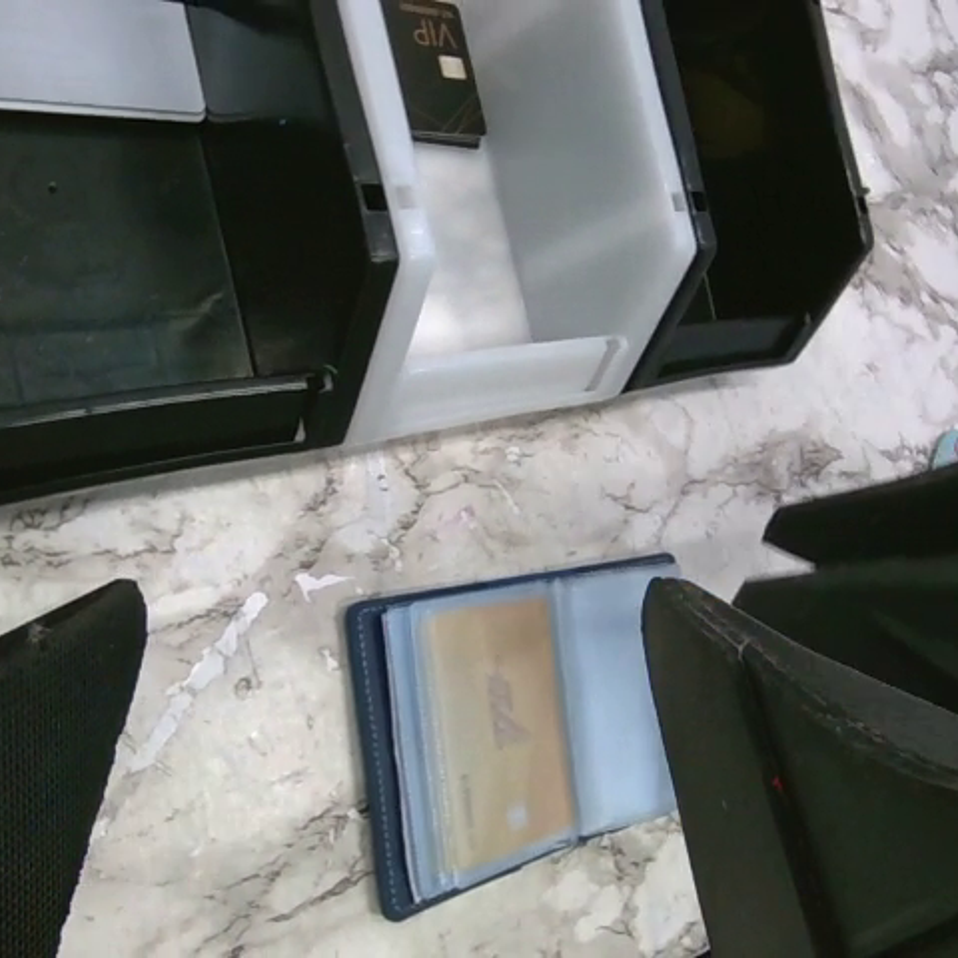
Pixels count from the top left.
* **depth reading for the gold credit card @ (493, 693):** 30.3 cm
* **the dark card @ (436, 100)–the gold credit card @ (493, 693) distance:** 22.1 cm
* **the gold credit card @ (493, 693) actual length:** 8.6 cm
